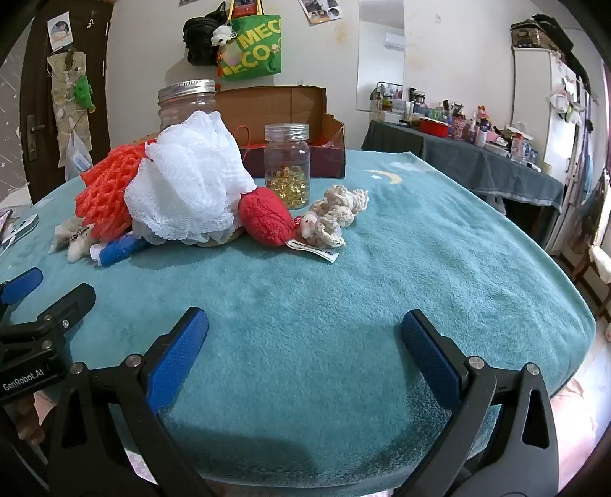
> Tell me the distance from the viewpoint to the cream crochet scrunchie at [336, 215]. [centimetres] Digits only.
15.2
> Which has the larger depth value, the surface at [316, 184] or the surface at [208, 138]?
surface at [316, 184]
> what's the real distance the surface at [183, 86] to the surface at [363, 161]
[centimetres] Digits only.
33.2
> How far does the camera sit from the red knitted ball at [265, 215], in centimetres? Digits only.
14.7
